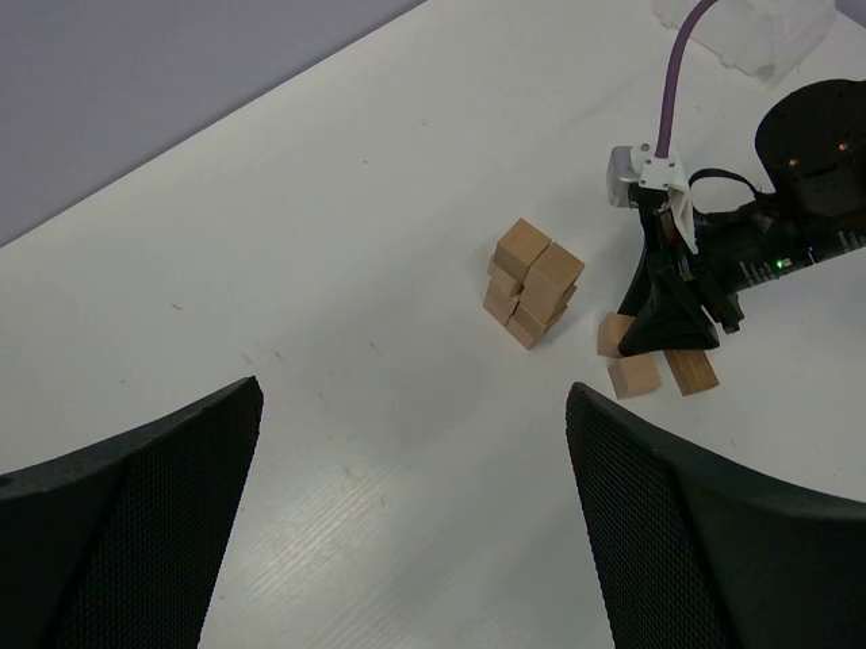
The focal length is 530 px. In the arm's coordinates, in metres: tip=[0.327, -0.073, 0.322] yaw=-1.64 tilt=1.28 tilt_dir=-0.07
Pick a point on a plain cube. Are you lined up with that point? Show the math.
Plain cube: pixel (636, 377)
Spot straight below the gripper: (422, 495)
Gap right in the image ≈ 0.181 m
Gap up in the image ≈ 0.097 m
Image right, in the arm's axes = (cos(yaw), sin(yaw)) = (cos(-1.64), sin(-1.64)) = (-0.069, -0.998)
Image up, in the arm's axes = (-sin(yaw), cos(yaw)) = (0.998, -0.069)
Move = gap right · image right + gap up · image up = 0.181 · (-0.069, -0.998) + 0.097 · (0.998, -0.069) = (0.084, -0.187) m
Target = tip + move = (0.327, -0.073) + (0.084, -0.187) = (0.411, -0.260) m
Distance to move = √(0.084² + (-0.187)²) = 0.205 m
Lined up (within 0.02 m)? 0.205 ≥ 0.02, so no
